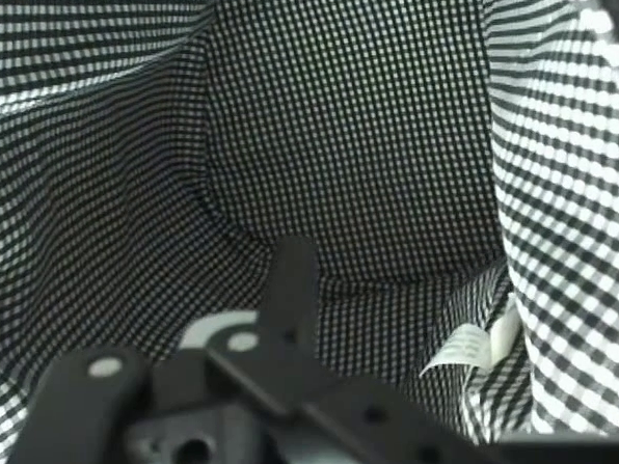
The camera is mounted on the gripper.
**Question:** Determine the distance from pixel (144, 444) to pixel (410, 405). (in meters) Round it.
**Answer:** approx. 0.04 m

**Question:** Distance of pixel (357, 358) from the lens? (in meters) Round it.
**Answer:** approx. 0.27 m

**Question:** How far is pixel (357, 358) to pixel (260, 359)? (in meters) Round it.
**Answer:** approx. 0.16 m

